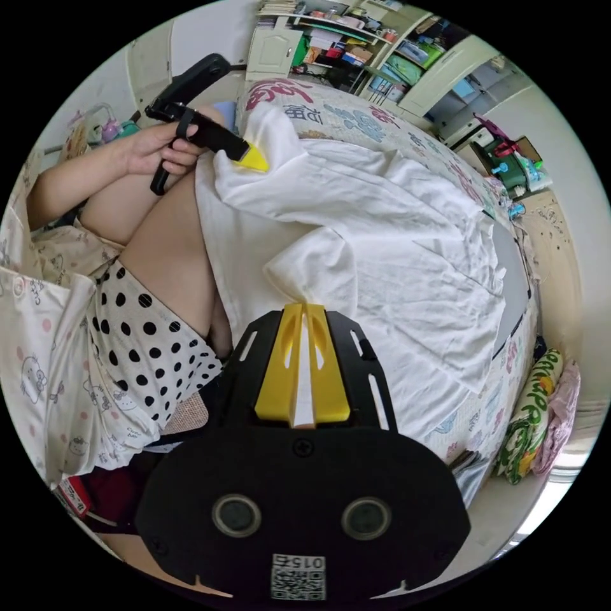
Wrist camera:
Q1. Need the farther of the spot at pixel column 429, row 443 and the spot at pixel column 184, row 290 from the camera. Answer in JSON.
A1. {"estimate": "spot at pixel column 429, row 443"}

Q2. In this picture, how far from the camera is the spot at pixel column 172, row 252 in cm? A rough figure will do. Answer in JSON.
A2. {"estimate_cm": 22}

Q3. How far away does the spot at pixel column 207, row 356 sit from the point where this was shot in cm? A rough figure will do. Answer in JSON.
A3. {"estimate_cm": 36}

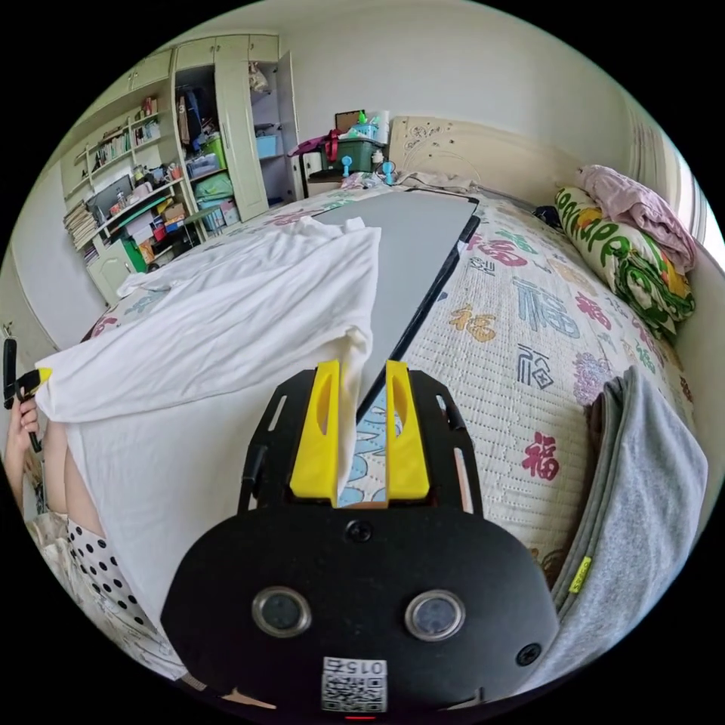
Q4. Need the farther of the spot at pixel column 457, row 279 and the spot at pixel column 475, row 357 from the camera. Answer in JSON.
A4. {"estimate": "spot at pixel column 457, row 279"}

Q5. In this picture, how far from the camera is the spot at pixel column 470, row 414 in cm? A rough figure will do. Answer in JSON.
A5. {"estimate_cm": 24}

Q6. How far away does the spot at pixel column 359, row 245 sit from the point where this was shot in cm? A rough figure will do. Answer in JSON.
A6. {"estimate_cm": 45}

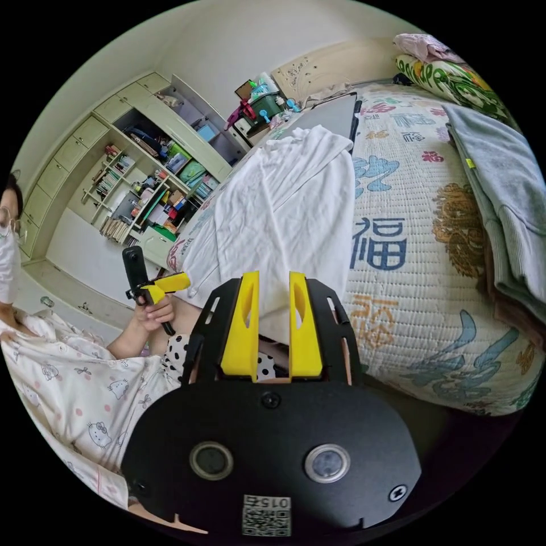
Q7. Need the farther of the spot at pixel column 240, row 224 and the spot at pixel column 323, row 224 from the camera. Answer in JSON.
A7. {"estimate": "spot at pixel column 240, row 224"}

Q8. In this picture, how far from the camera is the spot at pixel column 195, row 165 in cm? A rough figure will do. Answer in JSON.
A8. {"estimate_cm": 259}

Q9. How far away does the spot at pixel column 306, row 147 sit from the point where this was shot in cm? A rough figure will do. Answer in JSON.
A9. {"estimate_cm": 49}

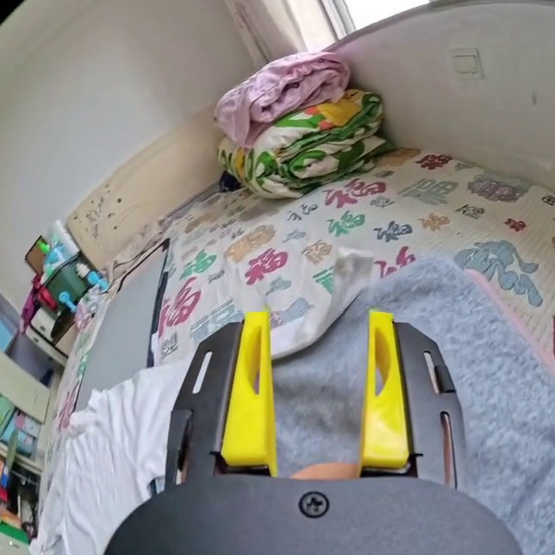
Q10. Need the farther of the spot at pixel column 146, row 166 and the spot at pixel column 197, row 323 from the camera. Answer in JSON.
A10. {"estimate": "spot at pixel column 146, row 166"}

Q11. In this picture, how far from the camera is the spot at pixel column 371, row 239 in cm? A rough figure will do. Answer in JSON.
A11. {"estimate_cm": 70}

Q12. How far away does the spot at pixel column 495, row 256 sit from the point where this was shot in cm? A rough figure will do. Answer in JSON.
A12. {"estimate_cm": 41}

